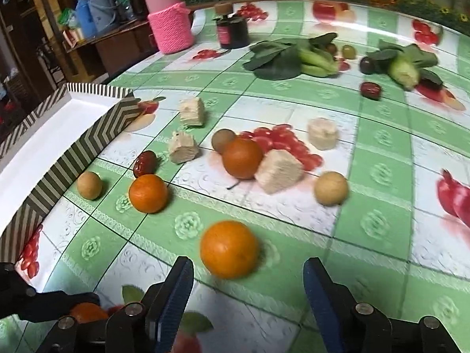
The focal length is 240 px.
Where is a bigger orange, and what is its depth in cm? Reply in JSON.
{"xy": [228, 249], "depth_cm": 12.5}
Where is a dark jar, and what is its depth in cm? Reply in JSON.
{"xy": [232, 29], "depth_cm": 34.7}
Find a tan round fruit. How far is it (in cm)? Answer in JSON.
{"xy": [89, 184], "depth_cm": 18.6}
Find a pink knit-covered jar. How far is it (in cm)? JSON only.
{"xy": [169, 25], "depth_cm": 36.5}
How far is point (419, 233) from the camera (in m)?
0.141
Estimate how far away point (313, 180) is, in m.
0.179
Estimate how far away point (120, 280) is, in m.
0.147
